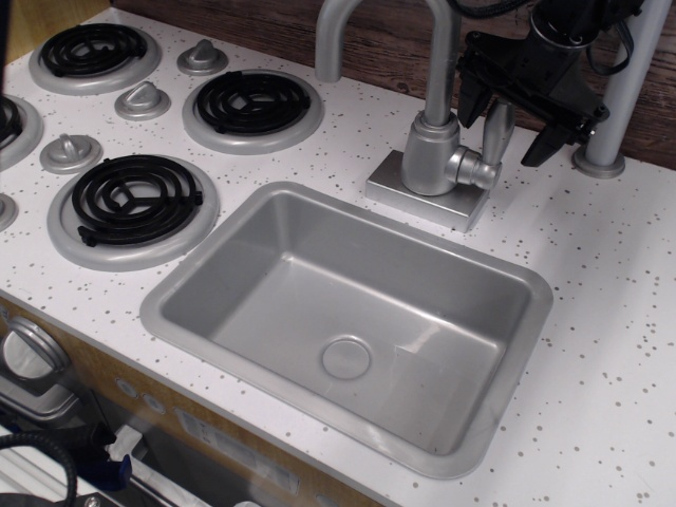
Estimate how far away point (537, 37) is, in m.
0.366
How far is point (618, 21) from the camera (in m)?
0.357
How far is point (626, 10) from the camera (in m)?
0.351
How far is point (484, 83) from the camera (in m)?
0.429
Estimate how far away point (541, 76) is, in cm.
39.4
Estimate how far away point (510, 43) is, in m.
0.418
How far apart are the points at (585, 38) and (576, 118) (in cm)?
6.0
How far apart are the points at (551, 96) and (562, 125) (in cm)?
2.1
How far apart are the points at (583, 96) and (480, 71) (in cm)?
6.7
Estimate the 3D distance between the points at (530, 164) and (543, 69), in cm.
8.2
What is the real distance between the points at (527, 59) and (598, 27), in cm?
4.7
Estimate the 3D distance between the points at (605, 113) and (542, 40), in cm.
7.1
